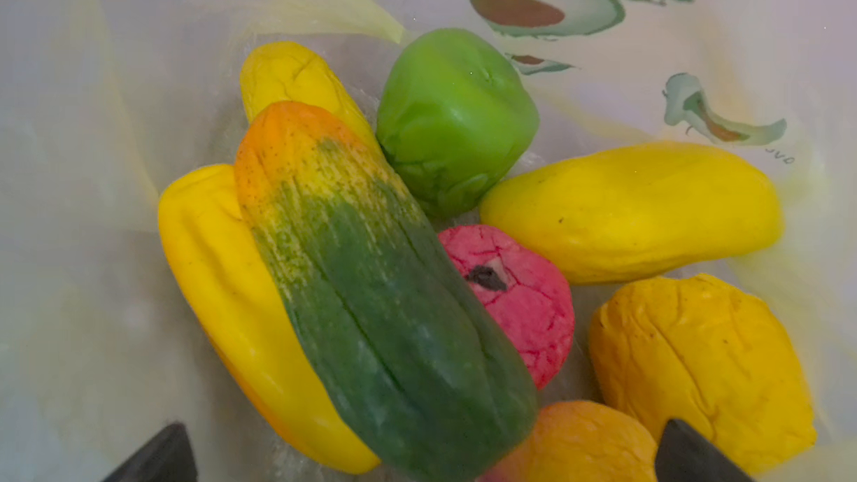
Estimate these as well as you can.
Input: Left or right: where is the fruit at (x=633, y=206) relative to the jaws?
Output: right
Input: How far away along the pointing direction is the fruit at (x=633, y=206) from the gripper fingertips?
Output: about 0.100 m
